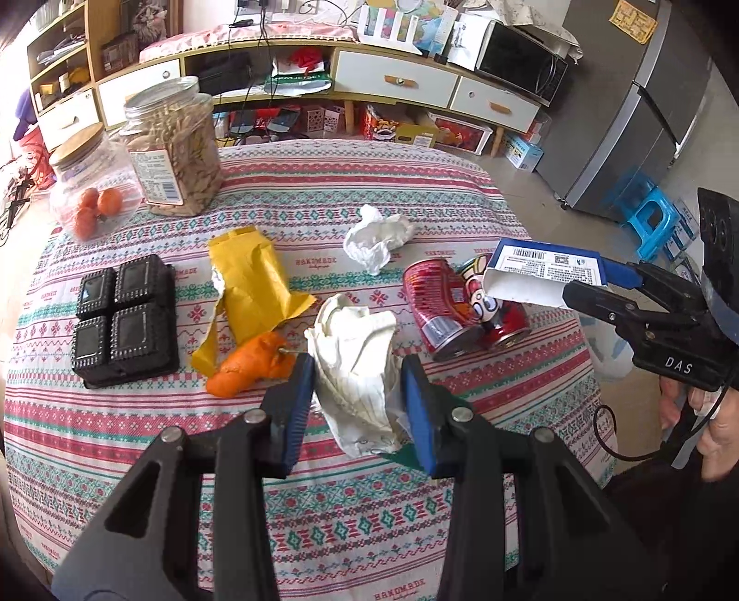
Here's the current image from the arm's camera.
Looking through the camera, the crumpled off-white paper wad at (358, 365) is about 10.6 centimetres away.
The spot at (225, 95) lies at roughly 75.5 centimetres from the camera.
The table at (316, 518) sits 15.4 centimetres from the camera.
